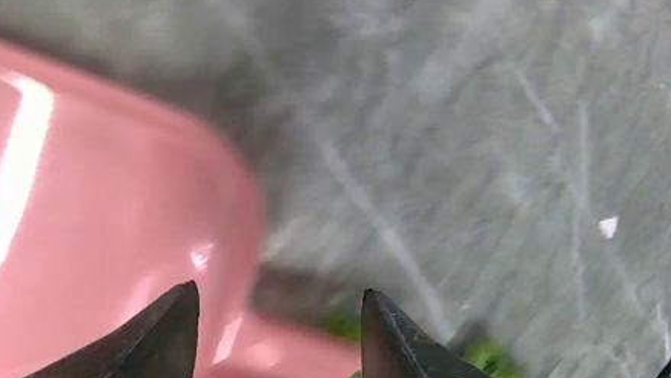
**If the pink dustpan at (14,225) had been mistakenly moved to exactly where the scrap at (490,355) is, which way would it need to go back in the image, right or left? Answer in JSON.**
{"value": "left"}

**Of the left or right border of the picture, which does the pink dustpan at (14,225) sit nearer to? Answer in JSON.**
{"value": "left"}

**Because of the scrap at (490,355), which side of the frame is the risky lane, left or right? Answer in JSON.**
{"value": "right"}

